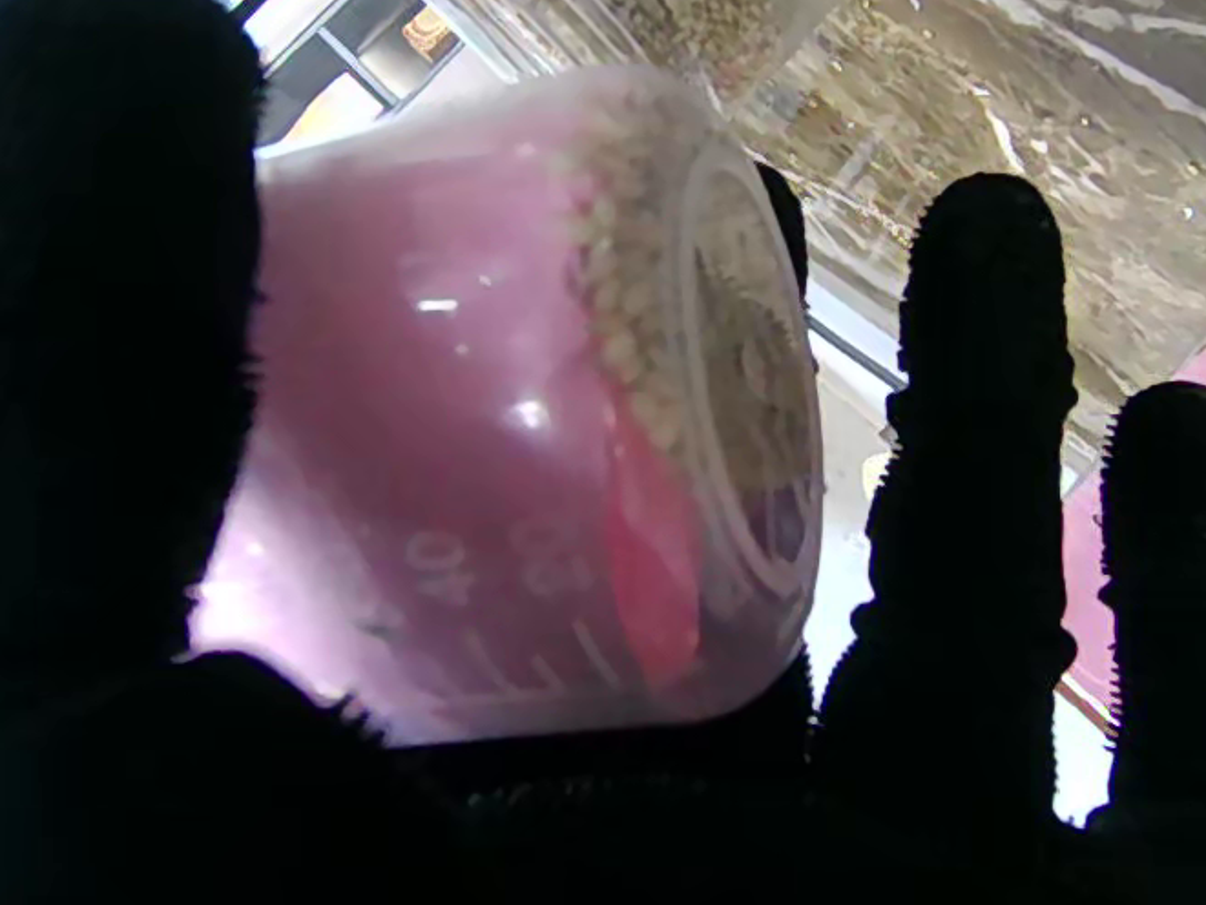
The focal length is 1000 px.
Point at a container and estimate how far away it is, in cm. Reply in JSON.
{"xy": [513, 564], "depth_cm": 8.8}
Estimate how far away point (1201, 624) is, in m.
0.118
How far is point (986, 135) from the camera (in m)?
0.288
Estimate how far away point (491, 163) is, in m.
0.085
